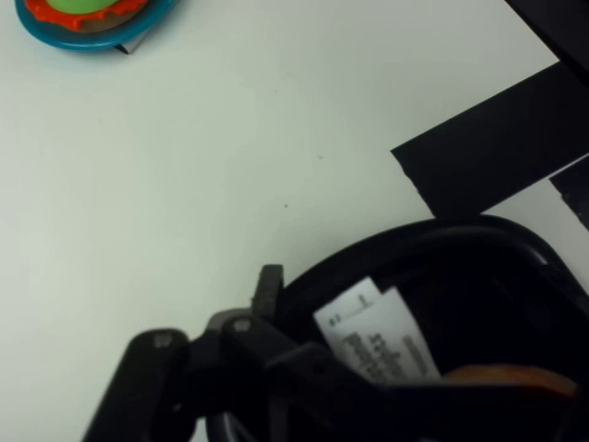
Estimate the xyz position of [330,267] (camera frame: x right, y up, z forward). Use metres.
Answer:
(0.015, -0.019, 0.185)

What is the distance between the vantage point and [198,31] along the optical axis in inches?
10.31

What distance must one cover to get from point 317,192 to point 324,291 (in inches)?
2.45

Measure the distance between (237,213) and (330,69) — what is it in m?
0.095

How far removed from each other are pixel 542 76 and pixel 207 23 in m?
0.188

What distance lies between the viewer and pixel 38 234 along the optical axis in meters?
0.235

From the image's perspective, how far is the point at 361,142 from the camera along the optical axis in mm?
233

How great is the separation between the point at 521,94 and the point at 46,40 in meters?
0.258

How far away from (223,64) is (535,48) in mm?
172

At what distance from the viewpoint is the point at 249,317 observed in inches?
4.69

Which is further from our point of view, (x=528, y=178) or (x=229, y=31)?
(x=229, y=31)

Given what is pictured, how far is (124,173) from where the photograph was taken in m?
0.240

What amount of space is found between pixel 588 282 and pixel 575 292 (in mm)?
91

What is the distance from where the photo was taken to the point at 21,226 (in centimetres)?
23.7

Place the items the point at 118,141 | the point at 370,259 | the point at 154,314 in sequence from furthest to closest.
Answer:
the point at 118,141
the point at 154,314
the point at 370,259

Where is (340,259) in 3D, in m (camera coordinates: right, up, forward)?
(0.019, -0.016, 0.185)

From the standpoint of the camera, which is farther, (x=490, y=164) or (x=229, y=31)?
(x=229, y=31)

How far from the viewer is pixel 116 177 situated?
24.0 cm

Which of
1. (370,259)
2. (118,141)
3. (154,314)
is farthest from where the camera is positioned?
(118,141)

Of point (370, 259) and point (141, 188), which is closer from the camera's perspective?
point (370, 259)

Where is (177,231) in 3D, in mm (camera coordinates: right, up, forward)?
(-58, -5, 228)

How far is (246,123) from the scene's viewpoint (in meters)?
0.242

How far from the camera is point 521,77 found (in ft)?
0.773
